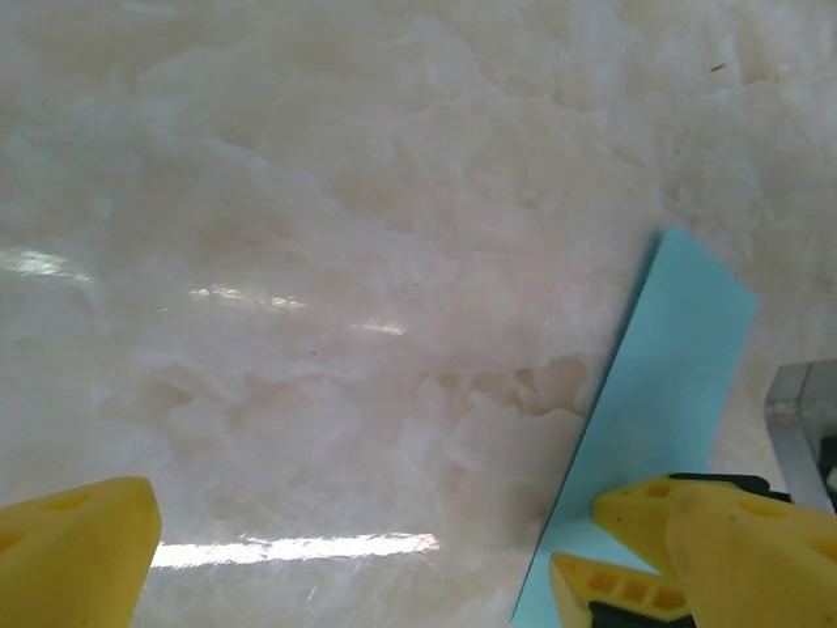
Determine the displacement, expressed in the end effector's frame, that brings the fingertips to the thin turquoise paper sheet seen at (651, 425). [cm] 11.7 cm to the right, 8.6 cm down, 13.5 cm forward.
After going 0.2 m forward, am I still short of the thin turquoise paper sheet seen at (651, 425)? No.
